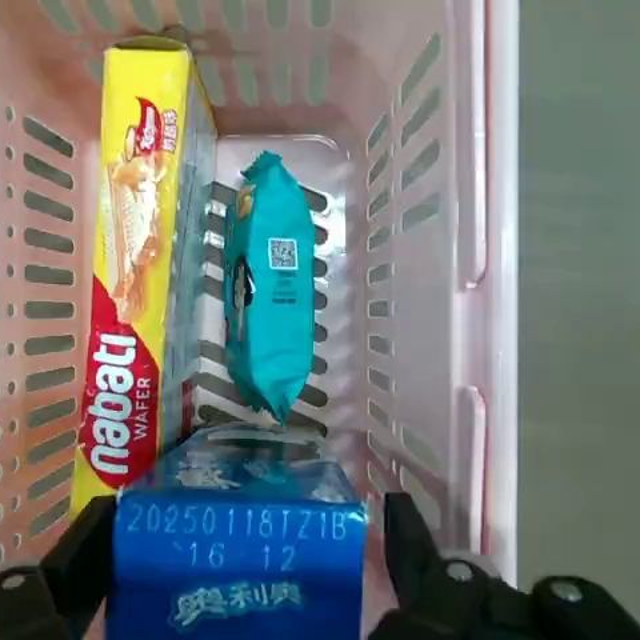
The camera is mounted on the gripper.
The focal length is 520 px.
<question>If the image were rotated 180 degrees in its own plane, which side of the yellow wafer packet at (142, 267) would the small teal packet at (270, 299) be on, left or right?</question>
<answer>Left</answer>
<question>Seen from the camera, which direction should I sweep my arm to get from the yellow wafer packet at (142, 267) over to the blue packet at (240, 555): right or left?</question>
<answer>Right</answer>
<question>First claim: the blue packet at (240, 555) is closer to the camera than the yellow wafer packet at (142, 267). Second claim: the yellow wafer packet at (142, 267) is closer to the camera than the blue packet at (240, 555). Which should be rejected, the second claim or the first claim?</question>
<answer>The second claim</answer>
<question>To make 'the small teal packet at (270, 299) is ___ the camera than the blue packet at (240, 555)' true, which would you put in the blank, farther from or closer to?</question>
<answer>Farther from</answer>
